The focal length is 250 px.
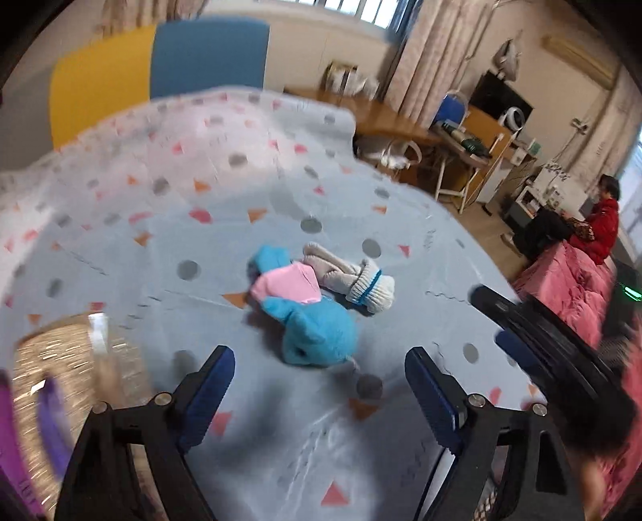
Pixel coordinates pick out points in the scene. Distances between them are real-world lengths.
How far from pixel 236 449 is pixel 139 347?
0.145 metres

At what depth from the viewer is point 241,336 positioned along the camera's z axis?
244 mm

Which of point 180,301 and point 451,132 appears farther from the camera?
point 451,132

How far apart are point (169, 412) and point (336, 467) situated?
0.639ft

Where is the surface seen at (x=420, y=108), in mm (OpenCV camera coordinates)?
(549, -923, 1008)

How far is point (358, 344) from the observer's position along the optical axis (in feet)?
0.885

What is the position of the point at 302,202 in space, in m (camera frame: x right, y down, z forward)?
(-0.025, -0.119, 0.368)

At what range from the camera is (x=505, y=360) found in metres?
0.299

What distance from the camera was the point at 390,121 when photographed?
80.7 cm

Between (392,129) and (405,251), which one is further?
(392,129)

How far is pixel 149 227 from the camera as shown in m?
0.287

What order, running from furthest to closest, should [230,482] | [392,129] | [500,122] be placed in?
[500,122] → [392,129] → [230,482]

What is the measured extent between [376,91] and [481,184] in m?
1.130

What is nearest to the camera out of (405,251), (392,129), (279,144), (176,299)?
(176,299)

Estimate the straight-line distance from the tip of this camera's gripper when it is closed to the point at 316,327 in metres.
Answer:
0.069

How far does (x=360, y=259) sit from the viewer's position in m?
0.345

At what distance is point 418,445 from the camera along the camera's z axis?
0.208 m

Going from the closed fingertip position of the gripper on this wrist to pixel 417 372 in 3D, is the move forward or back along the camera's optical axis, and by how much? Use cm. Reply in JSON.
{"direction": "back", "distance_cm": 3.7}

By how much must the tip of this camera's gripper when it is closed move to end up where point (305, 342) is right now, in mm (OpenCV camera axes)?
(-11, 18, 69)

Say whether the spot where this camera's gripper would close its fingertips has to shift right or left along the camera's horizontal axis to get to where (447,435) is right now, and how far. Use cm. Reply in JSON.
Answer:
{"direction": "right", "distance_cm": 4.4}

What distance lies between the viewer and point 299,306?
0.221 metres

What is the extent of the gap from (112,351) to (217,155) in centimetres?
35.0

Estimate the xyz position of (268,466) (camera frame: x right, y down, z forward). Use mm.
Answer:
(-46, 170, 173)

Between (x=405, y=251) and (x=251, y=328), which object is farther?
(x=405, y=251)

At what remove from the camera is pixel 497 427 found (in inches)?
1.99

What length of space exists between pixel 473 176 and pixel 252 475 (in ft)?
6.679

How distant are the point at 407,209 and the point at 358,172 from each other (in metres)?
0.144
